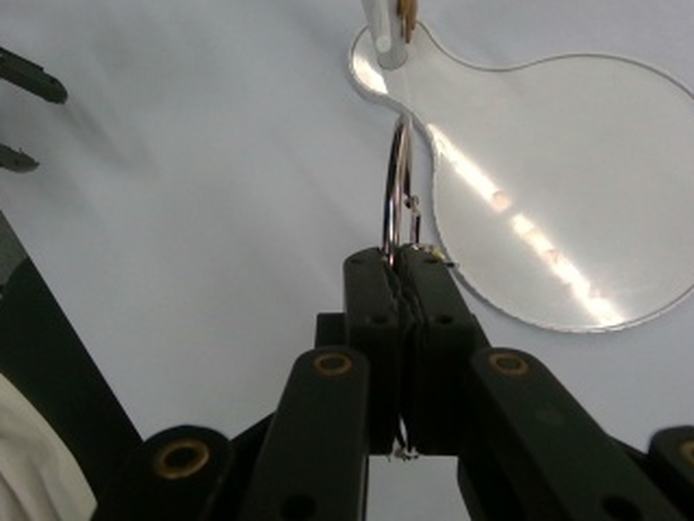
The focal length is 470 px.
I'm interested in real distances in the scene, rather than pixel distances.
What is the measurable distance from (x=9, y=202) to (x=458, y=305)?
16.51 inches

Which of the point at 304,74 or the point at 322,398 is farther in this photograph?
the point at 304,74

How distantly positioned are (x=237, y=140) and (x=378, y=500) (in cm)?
26.3

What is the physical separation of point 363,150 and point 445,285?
0.783 feet

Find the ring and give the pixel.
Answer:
(395,189)

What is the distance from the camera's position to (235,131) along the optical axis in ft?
1.122

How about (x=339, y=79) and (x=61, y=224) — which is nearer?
(x=339, y=79)

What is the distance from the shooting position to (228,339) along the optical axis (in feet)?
1.085

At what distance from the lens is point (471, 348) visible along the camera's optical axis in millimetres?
80

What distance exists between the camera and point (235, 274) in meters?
0.333

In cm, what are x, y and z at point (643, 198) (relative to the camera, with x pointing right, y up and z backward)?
(17.4, 3.6, -27.5)

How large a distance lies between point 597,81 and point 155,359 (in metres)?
0.349

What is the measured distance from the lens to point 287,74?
337 millimetres

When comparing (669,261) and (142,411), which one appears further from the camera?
(142,411)

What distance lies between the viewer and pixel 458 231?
0.292 meters

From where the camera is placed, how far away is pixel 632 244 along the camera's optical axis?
274 millimetres

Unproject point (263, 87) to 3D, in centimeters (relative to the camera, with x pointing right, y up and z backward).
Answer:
(-6.0, 12.5, -34.0)

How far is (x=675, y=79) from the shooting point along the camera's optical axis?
10.90 inches
